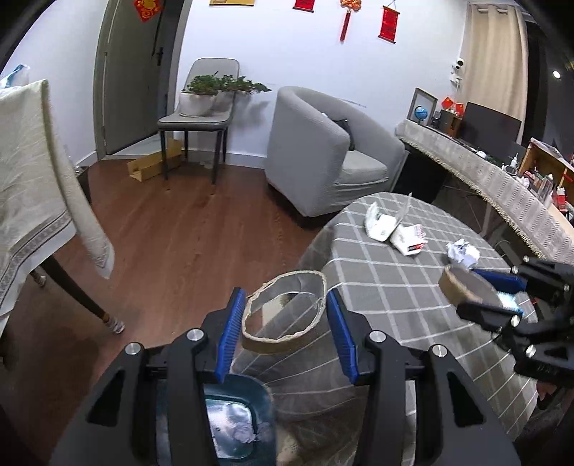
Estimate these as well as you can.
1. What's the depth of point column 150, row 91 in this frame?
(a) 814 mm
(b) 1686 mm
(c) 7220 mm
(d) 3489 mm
b
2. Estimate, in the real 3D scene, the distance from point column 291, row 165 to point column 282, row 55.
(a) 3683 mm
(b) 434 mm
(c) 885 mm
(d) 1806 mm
c
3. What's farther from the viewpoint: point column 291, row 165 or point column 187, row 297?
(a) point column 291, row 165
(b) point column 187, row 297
a
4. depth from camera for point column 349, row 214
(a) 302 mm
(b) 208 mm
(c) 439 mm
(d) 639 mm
a
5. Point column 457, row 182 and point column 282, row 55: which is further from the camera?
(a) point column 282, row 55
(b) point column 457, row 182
b
